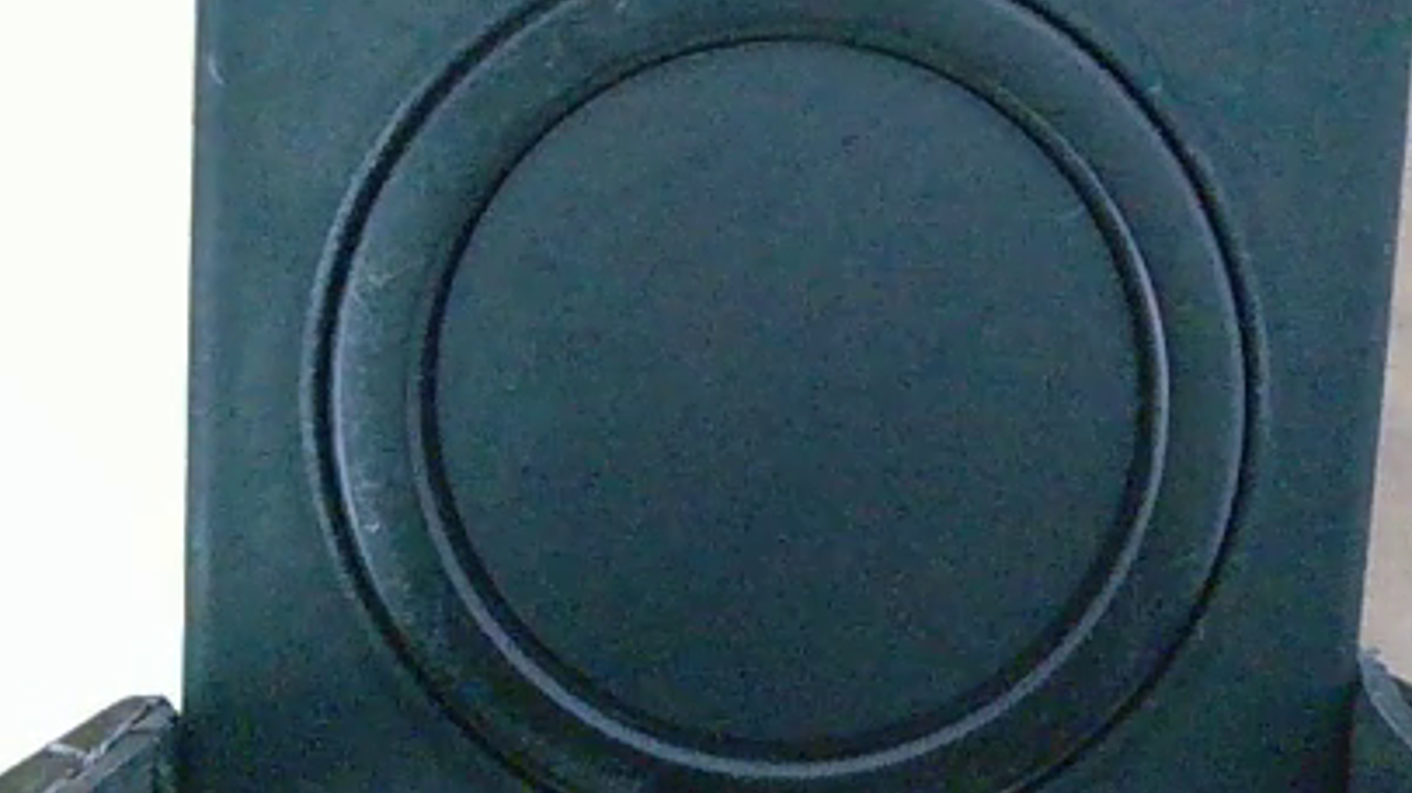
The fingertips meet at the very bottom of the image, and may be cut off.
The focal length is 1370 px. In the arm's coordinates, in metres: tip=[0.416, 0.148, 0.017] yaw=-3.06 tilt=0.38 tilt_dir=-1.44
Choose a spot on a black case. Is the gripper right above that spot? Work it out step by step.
Black case: pixel (787, 363)
Where the gripper would land: (756, 765)
Error right in the image ≈ 0.002 m
Error up in the image ≈ 0.029 m
Image right, in the arm's axes = (cos(yaw), sin(yaw)) = (cos(-3.06), sin(-3.06)) = (-0.997, -0.082)
Image up, in the arm's axes = (-sin(yaw), cos(yaw)) = (0.082, -0.997)
Move = error right * image right + error up * image up = 0.002 * (-0.997, -0.082) + 0.029 * (0.082, -0.997) = (0.000, -0.029) m
Goal = tip + move = (0.416, 0.148) + (0.000, -0.029) = (0.416, 0.119) m
Distance to move = sqrt(0.000^2 + (-0.029)^2) = 0.029 m
Lined up (within 0.02 m)? 0.029 >= 0.02, so no
